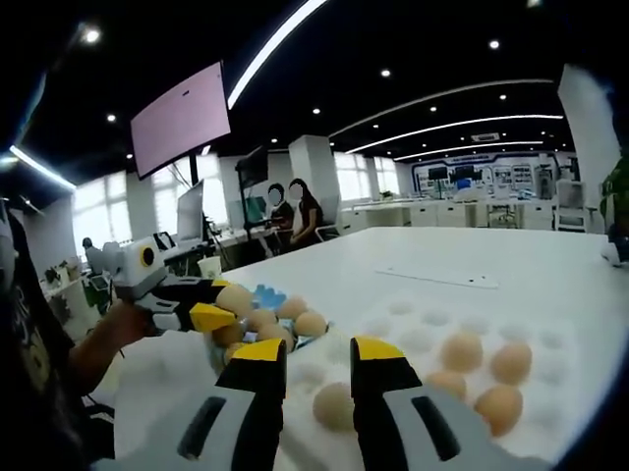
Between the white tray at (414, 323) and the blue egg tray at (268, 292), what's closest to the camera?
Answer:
white tray
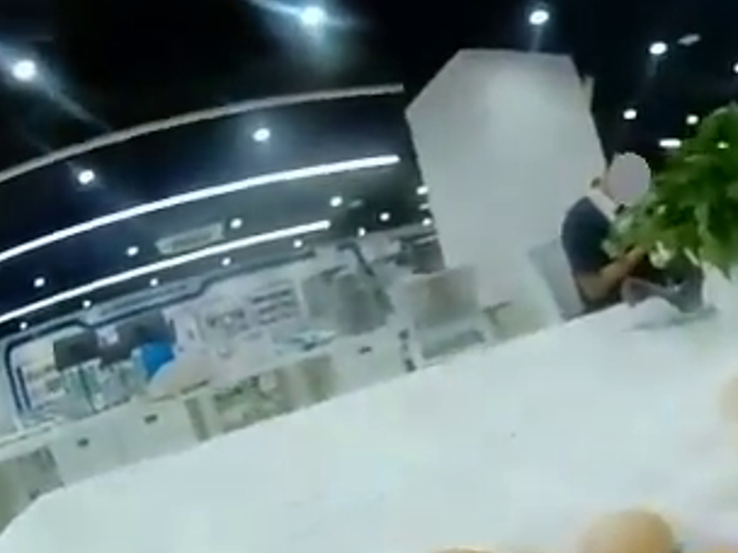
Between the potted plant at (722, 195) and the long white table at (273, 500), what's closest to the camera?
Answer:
long white table
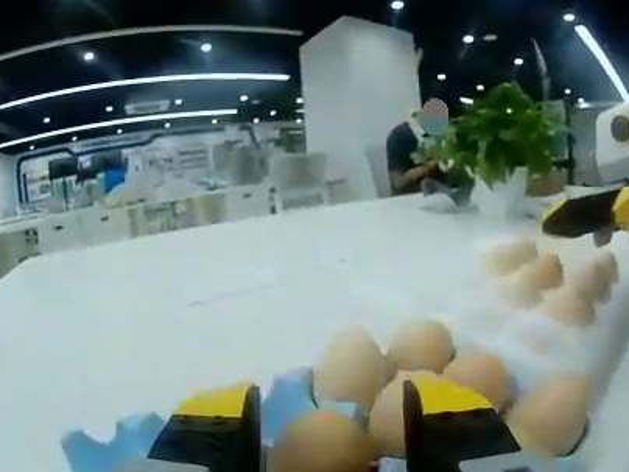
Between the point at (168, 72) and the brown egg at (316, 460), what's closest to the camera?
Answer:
brown egg at (316, 460)
